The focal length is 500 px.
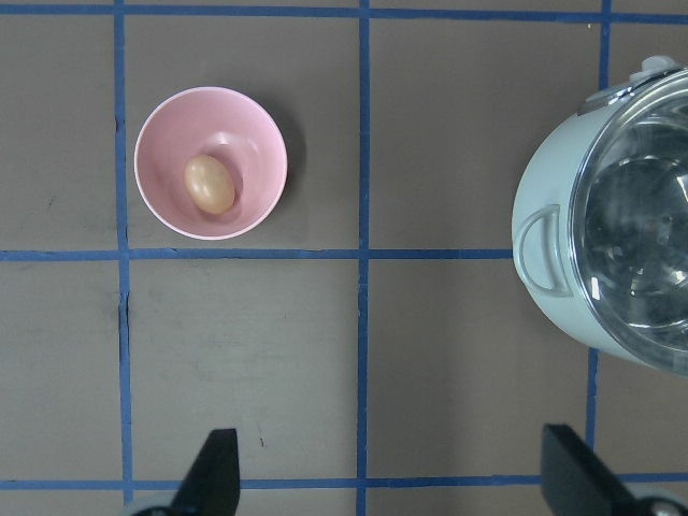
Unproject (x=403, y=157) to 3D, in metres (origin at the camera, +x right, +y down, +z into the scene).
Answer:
(0.055, -0.099, 0.494)

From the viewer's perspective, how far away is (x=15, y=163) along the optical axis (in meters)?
0.484

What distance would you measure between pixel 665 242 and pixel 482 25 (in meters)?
0.272

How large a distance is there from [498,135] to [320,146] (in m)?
0.177

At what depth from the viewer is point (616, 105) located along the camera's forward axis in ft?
1.222

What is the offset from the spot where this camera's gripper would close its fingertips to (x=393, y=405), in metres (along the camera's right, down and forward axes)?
(0.034, 0.094, 0.348)

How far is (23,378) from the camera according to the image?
19.54 inches

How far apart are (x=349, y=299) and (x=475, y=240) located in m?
0.140

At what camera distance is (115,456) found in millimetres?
504

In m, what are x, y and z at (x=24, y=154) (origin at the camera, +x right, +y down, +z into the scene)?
(-0.317, -0.101, 0.484)

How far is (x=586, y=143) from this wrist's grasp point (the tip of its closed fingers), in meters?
0.306

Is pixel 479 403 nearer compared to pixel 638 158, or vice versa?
pixel 638 158

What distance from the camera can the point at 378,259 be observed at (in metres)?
0.499

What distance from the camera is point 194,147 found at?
47.9 centimetres

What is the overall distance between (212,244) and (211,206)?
4.9 cm

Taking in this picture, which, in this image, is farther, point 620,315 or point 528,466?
point 528,466

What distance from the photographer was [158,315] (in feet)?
1.629

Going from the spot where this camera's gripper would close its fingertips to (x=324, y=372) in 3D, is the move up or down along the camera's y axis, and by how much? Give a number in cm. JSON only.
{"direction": "down", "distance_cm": 5.9}

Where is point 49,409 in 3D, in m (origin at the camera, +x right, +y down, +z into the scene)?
(-0.301, 0.153, 0.499)

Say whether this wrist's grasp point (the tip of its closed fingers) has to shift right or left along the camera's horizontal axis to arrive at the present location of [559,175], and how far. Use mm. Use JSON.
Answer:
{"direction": "right", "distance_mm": 155}

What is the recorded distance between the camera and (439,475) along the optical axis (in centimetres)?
51.4

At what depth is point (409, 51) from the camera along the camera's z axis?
1.601ft

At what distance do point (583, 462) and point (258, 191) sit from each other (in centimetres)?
40.5

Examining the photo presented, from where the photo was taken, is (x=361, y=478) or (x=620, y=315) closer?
(x=620, y=315)

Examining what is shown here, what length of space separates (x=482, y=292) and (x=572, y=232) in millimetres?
144
